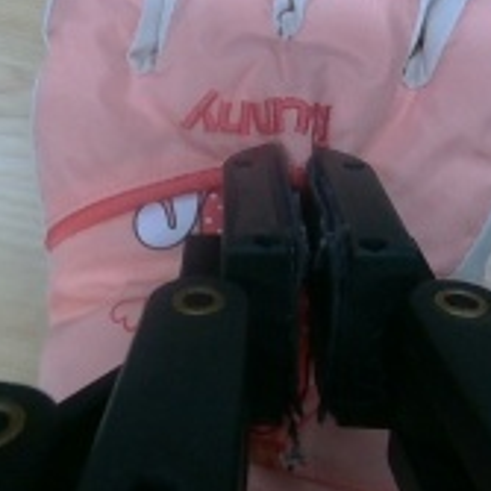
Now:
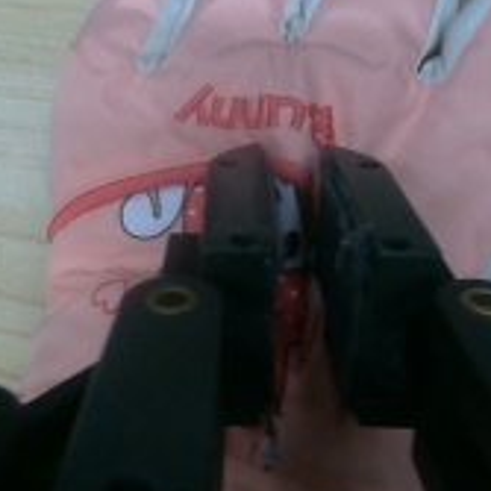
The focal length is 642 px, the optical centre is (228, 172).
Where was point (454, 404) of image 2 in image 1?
on the gripper
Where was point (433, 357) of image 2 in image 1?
on the gripper
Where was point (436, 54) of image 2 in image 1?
moved
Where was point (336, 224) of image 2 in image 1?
on the gripper
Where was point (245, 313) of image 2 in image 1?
on the gripper
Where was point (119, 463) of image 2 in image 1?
on the gripper
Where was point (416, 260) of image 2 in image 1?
on the gripper
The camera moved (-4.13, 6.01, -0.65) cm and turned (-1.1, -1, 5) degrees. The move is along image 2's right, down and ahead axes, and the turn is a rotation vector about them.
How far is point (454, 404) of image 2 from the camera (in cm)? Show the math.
In image 1: it moves with the camera, so can't triangulate
Depth ~ 6.5 cm
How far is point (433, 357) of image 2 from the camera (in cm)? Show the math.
In image 1: it moves with the camera, so can't triangulate
Depth ~ 7.1 cm
